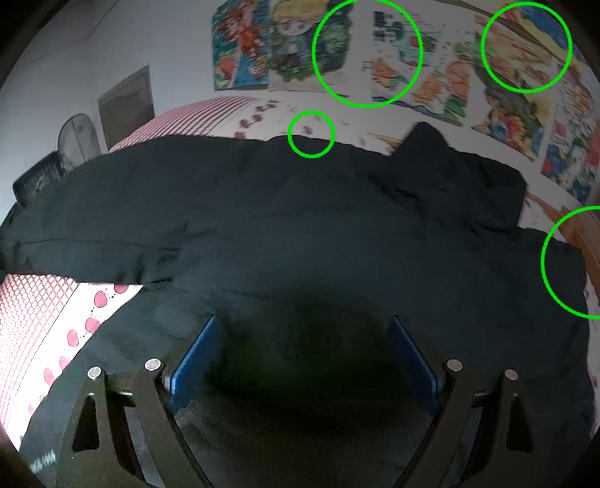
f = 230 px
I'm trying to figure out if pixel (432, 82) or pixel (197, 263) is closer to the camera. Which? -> Pixel (197, 263).
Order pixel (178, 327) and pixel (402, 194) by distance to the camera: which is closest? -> Closer: pixel (178, 327)
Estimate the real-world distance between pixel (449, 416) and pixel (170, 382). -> Somewhere around 90 millimetres.
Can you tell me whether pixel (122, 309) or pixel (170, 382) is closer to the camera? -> Pixel (170, 382).
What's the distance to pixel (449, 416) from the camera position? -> Roughly 45 millimetres.
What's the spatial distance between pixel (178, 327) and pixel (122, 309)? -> That's roughly 60 millimetres.
